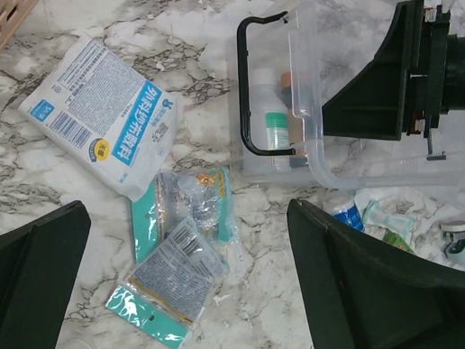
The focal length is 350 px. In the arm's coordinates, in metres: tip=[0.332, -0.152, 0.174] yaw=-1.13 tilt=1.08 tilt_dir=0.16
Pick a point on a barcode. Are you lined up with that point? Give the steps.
Barcode: at (66, 126)
Going straight down, the gripper lands at: (104, 210)
Error right in the picture ≈ -0.035 m
Error up in the picture ≈ 0.062 m
Picture right, in the arm's axes = (cos(yaw), sin(yaw)) = (cos(-1.13), sin(-1.13)) = (0.427, -0.904)
Picture up, in the arm's axes = (-sin(yaw), cos(yaw)) = (0.904, 0.427)
Move = error right · picture right + error up · picture up = -0.035 · (0.427, -0.904) + 0.062 · (0.904, 0.427) = (0.041, 0.058) m
Target = tip + move = (0.332, -0.152) + (0.041, 0.058) = (0.373, -0.094) m
Distance to move = √(0.041² + 0.058²) = 0.071 m
Lined up (within 0.02 m)? 0.071 ≥ 0.02, so no
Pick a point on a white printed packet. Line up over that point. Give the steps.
White printed packet: at (112, 118)
Going straight down, the gripper lands at: (104, 210)
Error right in the picture ≈ -0.001 m
Error up in the picture ≈ 0.072 m
Picture right, in the arm's axes = (cos(yaw), sin(yaw)) = (cos(-1.13), sin(-1.13)) = (0.427, -0.904)
Picture up, in the arm's axes = (-sin(yaw), cos(yaw)) = (0.904, 0.427)
Move = error right · picture right + error up · picture up = -0.001 · (0.427, -0.904) + 0.072 · (0.904, 0.427) = (0.065, 0.032) m
Target = tip + move = (0.332, -0.152) + (0.065, 0.032) = (0.397, -0.120) m
Distance to move = √(0.065² + 0.032²) = 0.072 m
Already lined up (within 0.02 m)? 0.072 ≥ 0.02, so no
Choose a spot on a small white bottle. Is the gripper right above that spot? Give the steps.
Small white bottle: at (269, 124)
Going straight down, the gripper lands at: (104, 210)
Error right in the picture ≈ 0.131 m
Error up in the picture ≈ 0.075 m
Picture right, in the arm's axes = (cos(yaw), sin(yaw)) = (cos(-1.13), sin(-1.13)) = (0.427, -0.904)
Picture up, in the arm's axes = (-sin(yaw), cos(yaw)) = (0.904, 0.427)
Move = error right · picture right + error up · picture up = 0.131 · (0.427, -0.904) + 0.075 · (0.904, 0.427) = (0.124, -0.086) m
Target = tip + move = (0.332, -0.152) + (0.124, -0.086) = (0.456, -0.238) m
Distance to move = √(0.124² + (-0.086)²) = 0.151 m
Lined up (within 0.02 m)? 0.151 ≥ 0.02, so no
